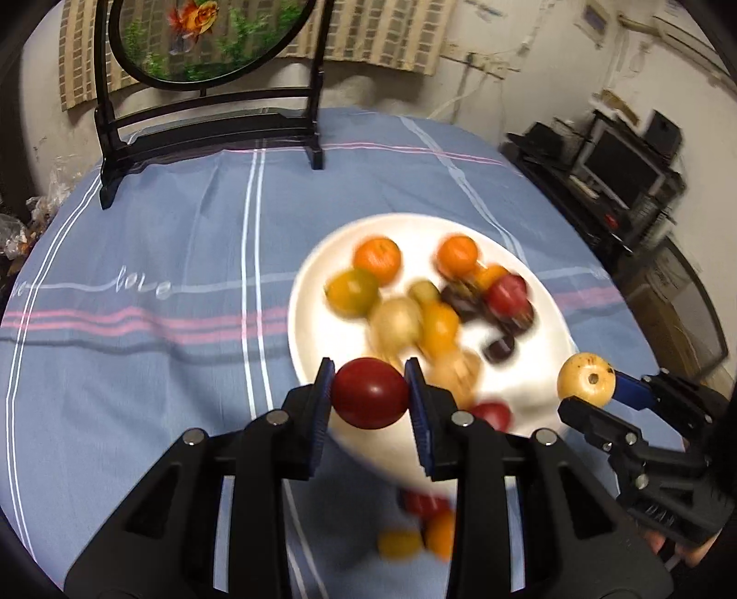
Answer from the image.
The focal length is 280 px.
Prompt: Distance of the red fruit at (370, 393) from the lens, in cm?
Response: Looks like 10.5 cm.

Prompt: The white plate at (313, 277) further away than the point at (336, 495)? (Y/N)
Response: Y.

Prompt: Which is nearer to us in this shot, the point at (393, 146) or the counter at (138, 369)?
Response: Pretty sure it's the counter at (138, 369).

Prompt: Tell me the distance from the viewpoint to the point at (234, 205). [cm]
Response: Roughly 29.2 cm from the viewpoint.

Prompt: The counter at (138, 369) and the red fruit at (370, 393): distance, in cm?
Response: 18.2 cm or so.

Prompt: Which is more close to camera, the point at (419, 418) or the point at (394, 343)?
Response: Closer: the point at (419, 418)

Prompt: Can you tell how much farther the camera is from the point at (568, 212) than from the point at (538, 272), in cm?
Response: Looks like 53.9 cm.

